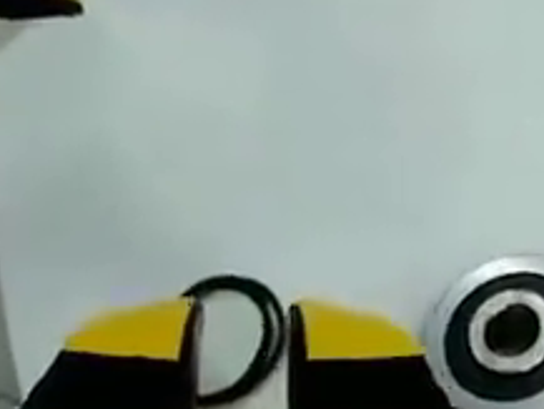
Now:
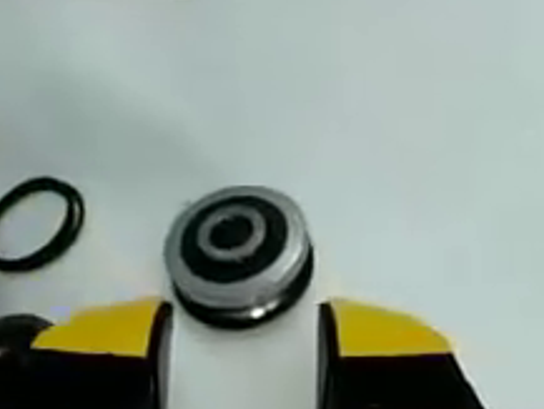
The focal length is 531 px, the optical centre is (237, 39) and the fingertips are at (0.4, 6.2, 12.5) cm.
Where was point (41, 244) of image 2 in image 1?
[245, 366]
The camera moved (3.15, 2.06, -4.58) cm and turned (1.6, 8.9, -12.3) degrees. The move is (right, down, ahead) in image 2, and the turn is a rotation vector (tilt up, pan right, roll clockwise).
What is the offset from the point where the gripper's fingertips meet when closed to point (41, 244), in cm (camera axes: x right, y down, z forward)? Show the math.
In image 1: (245, 366)
Lens distortion: too large to triangulate
Estimated depth ≈ 17.9 cm
Right of the camera ≈ -7.3 cm
Down from the camera ≈ 7.7 cm
Offset = (right, down, depth) − fingertips = (-7.3, 7.7, 17.9) − (0.4, 6.2, 12.5) = (-7.7, 1.5, 5.4) cm
Would the fingertips close on that exact spot? no
